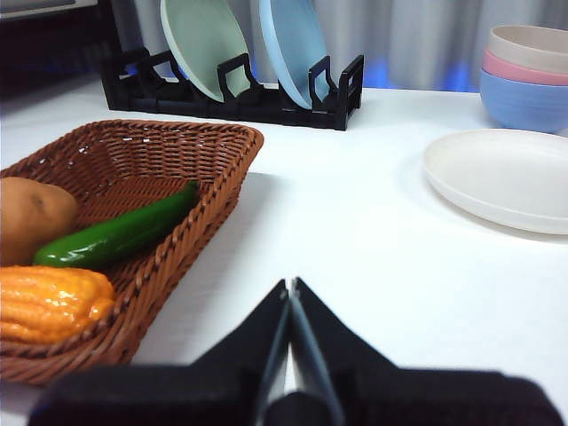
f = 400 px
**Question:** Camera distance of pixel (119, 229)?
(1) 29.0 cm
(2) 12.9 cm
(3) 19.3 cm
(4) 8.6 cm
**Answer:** (1)

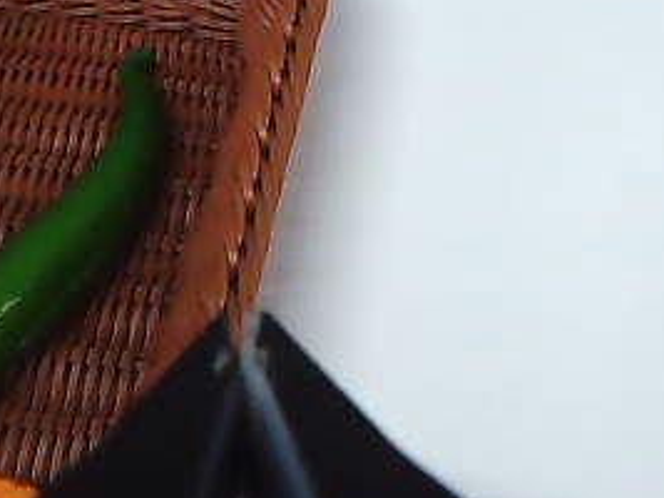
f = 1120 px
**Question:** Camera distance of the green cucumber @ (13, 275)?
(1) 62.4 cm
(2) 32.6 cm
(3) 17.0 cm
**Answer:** (2)

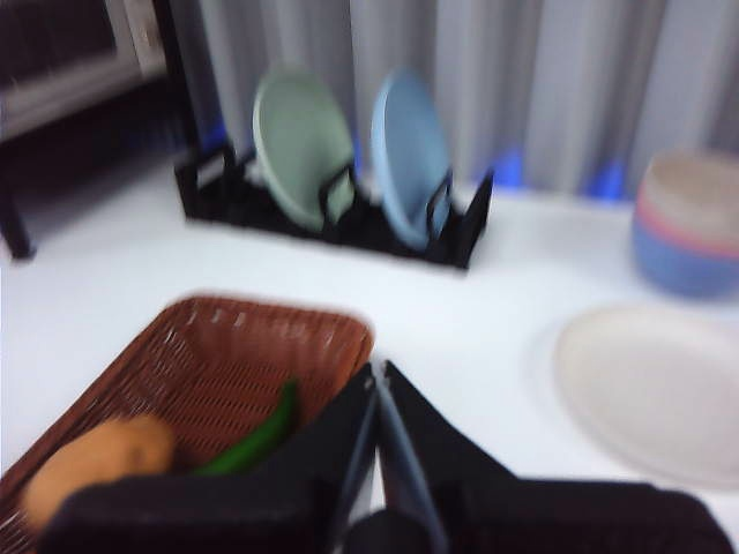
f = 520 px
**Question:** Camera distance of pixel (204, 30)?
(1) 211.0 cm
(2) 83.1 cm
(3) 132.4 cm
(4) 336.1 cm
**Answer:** (2)

